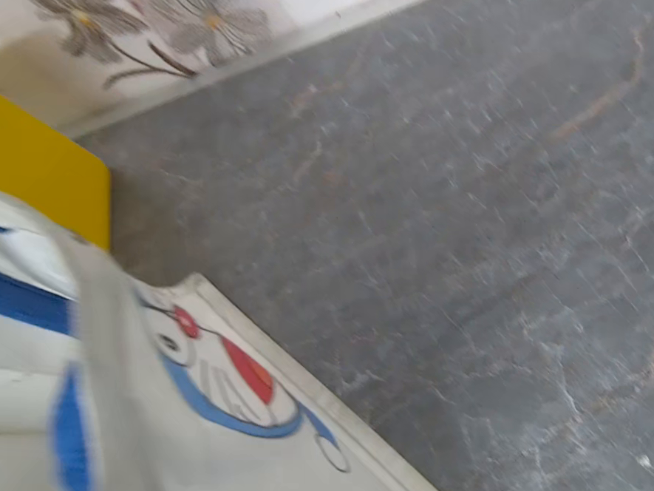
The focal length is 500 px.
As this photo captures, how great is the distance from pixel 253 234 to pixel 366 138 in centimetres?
12.4

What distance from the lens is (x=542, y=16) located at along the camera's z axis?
1.303ft

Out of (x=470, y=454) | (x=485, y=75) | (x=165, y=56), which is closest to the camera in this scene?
(x=470, y=454)

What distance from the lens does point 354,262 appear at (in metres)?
0.399

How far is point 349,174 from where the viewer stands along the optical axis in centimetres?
43.2

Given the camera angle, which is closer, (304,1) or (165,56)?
(304,1)

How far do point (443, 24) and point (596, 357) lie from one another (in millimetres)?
307

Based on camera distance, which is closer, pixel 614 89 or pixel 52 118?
pixel 614 89

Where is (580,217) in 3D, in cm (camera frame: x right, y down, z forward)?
(17.9, -1.9, 32.2)

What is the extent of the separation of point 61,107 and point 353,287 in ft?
1.371

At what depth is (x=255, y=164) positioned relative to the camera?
0.486 m

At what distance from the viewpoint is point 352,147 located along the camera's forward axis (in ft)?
1.449

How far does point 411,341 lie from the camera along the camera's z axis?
35.2 cm

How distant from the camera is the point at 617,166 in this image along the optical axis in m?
0.322

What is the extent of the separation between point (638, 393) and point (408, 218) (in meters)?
0.203

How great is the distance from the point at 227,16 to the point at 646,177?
0.420 metres

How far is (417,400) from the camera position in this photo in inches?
13.17

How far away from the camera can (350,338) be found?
37.7cm

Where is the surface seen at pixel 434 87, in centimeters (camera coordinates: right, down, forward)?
(9.5, -12.7, 42.4)

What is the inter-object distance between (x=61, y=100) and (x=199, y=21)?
184mm

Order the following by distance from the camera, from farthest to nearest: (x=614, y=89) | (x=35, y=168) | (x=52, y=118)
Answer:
(x=52, y=118) > (x=35, y=168) > (x=614, y=89)

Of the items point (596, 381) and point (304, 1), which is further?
point (304, 1)

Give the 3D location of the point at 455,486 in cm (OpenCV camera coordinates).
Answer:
(8.2, 14.2, 30.3)
